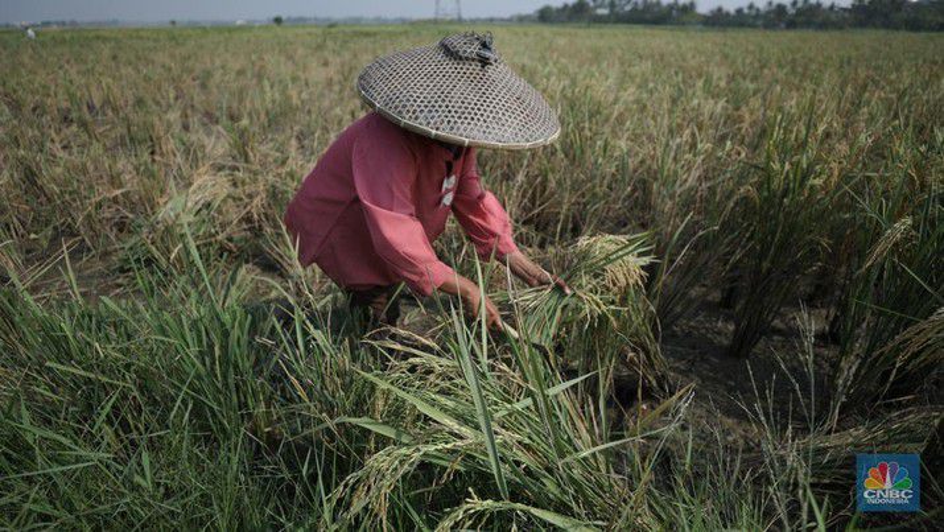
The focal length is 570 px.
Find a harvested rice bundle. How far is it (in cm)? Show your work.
Pixel: (597, 308)
Edge pixels: (551, 262), (663, 372)
Size in pixels = √((663 − 551)² + (372 − 262)²) = 157 px
Actual size ≈ 42.8 cm
Depth = focal length × actual size / size in pixels = 570 × 42.8 / 157 = 155.4 cm
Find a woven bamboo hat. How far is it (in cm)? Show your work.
Pixel: (458, 94)
Edge pixels: (363, 70), (559, 123)
Size in pixels = √((559 − 363)² + (123 − 70)²) = 203 px
Actual size ≈ 46.6 cm
Depth = focal length × actual size / size in pixels = 570 × 46.6 / 203 = 130.8 cm
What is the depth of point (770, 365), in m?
1.865
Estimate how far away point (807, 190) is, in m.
1.767
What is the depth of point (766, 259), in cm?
180.6
